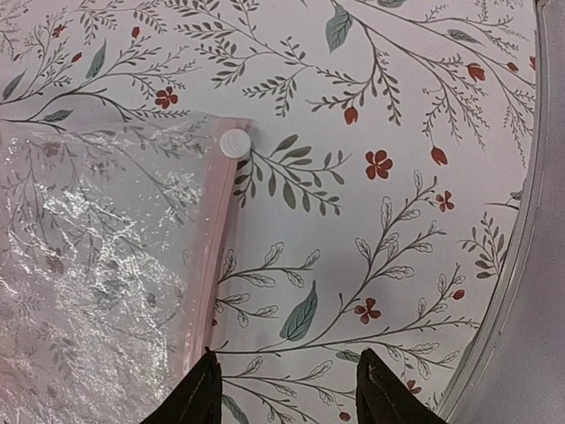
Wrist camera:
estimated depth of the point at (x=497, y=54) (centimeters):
16.2
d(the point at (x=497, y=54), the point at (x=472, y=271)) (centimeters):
15.8
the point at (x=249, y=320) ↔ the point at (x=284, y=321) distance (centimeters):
1.9
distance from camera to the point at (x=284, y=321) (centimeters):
15.1
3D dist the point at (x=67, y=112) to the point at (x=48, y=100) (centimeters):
2.7
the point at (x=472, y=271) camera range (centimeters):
15.2
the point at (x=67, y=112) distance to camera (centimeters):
16.0
